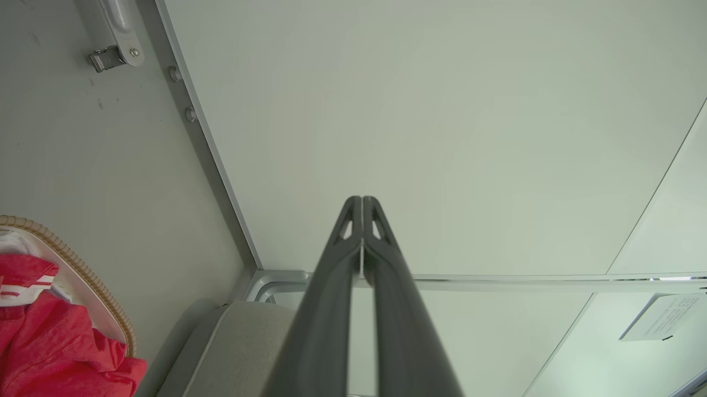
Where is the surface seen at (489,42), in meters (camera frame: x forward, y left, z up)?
(0.484, -0.249, 0.270)

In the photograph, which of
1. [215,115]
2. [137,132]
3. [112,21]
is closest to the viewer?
[112,21]

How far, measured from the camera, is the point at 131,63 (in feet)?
1.49

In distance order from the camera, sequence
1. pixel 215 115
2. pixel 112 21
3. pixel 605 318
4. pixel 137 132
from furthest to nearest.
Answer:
pixel 605 318
pixel 215 115
pixel 137 132
pixel 112 21

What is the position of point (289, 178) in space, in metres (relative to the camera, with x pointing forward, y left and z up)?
(0.702, 0.170, 0.027)

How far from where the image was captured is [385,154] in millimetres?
642

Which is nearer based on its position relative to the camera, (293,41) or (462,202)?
(293,41)

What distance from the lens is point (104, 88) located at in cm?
46.6

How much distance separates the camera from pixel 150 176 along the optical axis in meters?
0.57

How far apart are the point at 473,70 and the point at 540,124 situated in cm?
18.6

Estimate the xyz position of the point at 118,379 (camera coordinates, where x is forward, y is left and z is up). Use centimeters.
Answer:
(33.3, 31.5, -25.6)

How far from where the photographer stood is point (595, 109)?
514mm

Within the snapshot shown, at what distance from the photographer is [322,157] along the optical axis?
66.3 cm

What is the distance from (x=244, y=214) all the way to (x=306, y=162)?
0.887 ft

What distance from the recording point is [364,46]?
524 millimetres

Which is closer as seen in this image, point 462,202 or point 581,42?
point 581,42

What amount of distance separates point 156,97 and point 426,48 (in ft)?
1.93

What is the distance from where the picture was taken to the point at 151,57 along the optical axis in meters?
0.57

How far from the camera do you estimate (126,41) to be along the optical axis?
17.11 inches

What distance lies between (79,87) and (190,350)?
595mm

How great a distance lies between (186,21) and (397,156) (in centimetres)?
52.9

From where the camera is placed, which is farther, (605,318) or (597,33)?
(605,318)

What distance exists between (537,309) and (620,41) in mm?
777
